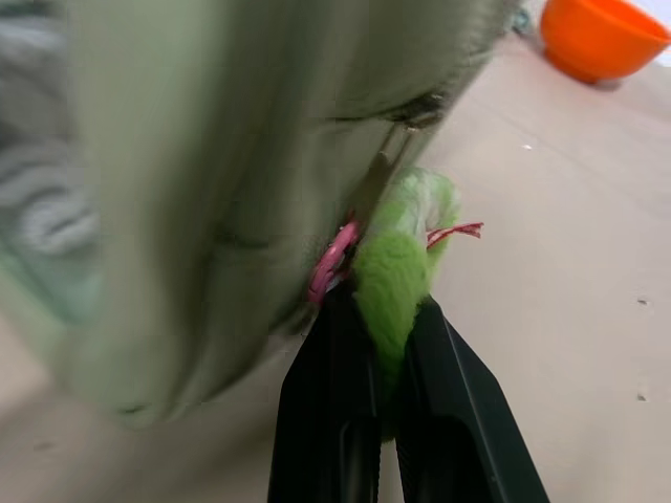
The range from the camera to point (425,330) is 6.7 cm.
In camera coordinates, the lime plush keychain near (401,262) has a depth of 7.1 cm.
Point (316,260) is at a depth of 8.2 cm.
